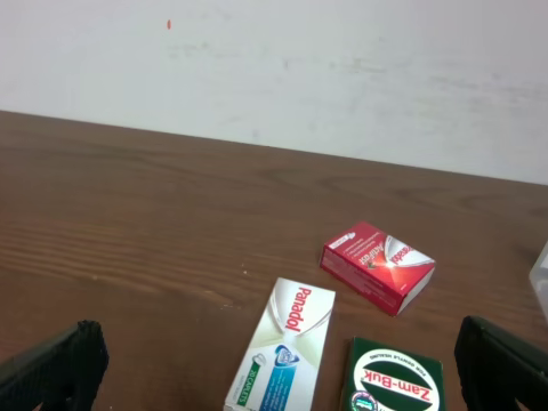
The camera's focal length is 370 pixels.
For the red Panadol box at (375, 263) to get to the white Panadol box at (273, 387), it must be dragged across the image to the left.
direction to move the small dark green cardboard box at (392, 376) to reach the white Panadol box at (273, 387), left or right: left
Distance to the camera of the white Panadol box at (273, 387), compared with the red Panadol box at (375, 263): closer.
